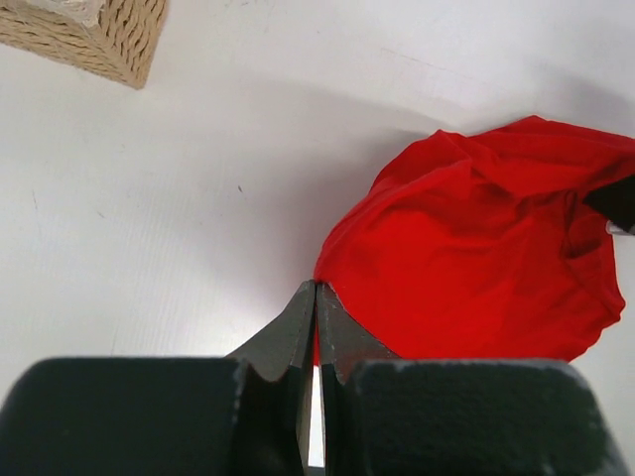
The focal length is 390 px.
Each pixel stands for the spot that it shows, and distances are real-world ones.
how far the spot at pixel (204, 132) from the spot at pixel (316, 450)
around 33 centimetres
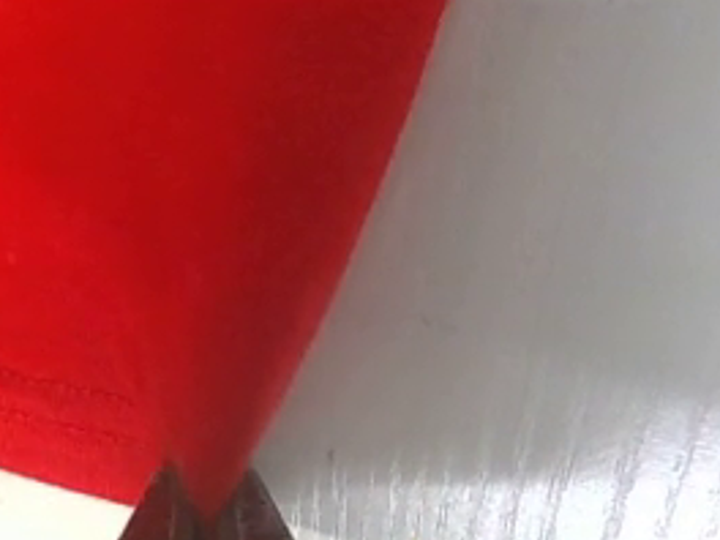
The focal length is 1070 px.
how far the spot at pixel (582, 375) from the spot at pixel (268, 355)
around 4 centimetres
